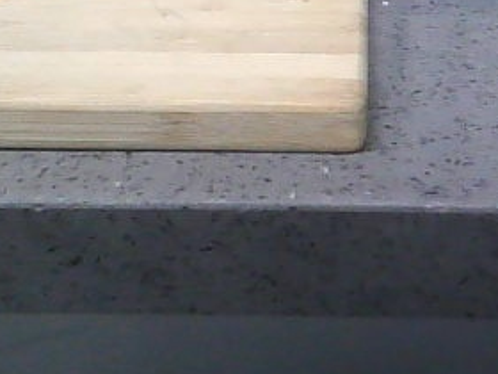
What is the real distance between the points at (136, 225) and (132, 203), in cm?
0.6
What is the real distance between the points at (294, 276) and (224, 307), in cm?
2.3
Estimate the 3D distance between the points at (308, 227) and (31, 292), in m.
0.085
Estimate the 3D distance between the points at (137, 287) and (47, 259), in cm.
2.7
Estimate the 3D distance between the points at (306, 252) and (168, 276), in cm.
4.1
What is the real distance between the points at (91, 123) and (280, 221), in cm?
6.6
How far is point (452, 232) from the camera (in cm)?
24.4
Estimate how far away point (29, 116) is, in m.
0.261
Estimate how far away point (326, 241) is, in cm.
24.7
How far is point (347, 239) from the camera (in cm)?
24.7
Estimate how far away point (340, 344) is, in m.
0.286
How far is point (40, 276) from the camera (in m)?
0.253
